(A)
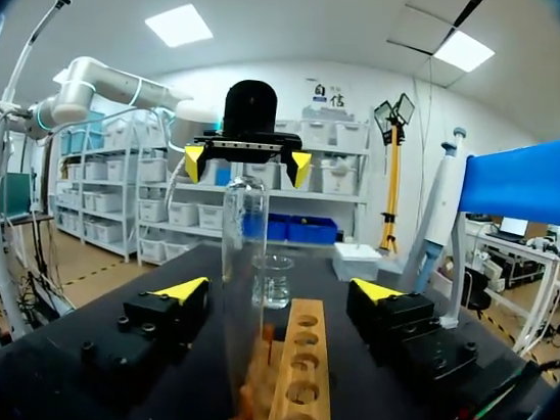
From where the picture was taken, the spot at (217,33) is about 1.72 m away.
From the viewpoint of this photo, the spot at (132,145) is 2.04 m away.
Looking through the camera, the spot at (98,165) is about 2.13 m away.
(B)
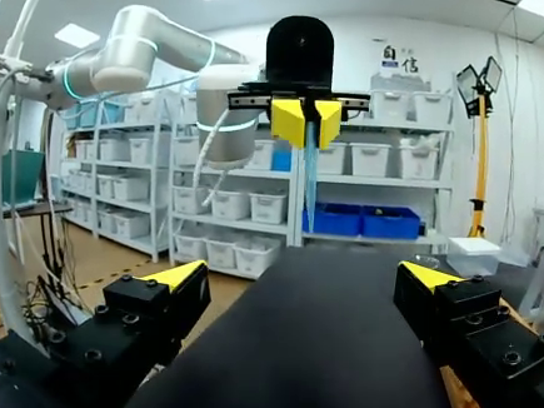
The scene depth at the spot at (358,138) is 2.15 m.
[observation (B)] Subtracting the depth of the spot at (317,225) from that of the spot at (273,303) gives -1.44 m.
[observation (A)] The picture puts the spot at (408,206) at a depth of 2.14 m.
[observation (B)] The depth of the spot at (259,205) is 2.10 m.
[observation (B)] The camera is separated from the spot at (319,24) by 0.20 m.
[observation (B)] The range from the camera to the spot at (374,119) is 1.70 m.
